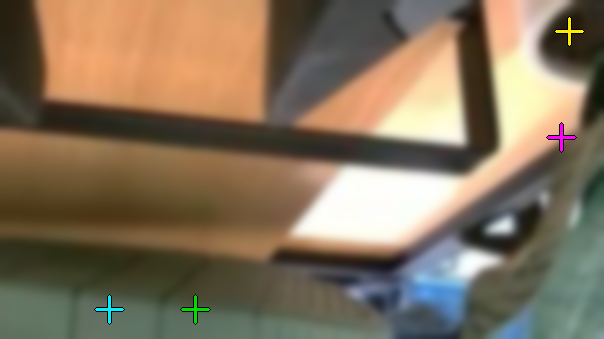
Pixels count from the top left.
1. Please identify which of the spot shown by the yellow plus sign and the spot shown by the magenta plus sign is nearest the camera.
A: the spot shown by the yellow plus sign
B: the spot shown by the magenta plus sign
A
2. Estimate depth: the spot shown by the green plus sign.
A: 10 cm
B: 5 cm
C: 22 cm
C
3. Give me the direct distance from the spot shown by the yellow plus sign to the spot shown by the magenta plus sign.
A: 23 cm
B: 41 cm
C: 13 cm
A
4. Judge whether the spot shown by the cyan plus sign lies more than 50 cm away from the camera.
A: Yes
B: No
B
